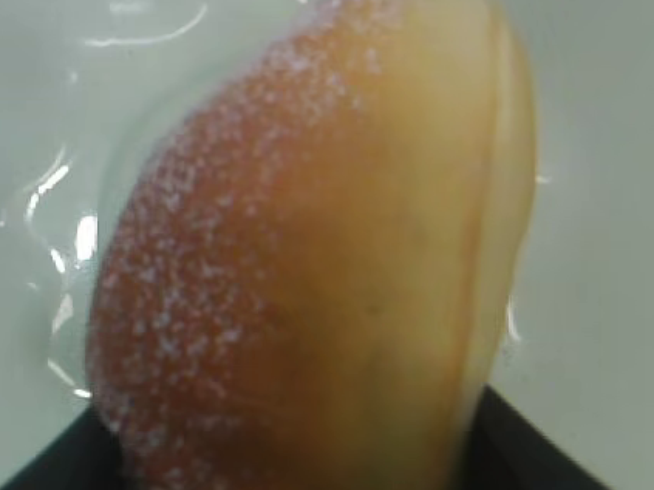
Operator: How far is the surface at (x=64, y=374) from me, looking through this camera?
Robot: 179 millimetres
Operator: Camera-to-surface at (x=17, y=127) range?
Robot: 170 millimetres
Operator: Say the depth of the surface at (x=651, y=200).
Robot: 183 millimetres
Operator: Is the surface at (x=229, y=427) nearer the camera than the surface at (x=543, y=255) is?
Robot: yes
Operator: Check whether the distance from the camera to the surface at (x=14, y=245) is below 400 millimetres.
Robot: yes
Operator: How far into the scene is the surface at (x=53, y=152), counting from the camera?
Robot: 178 millimetres
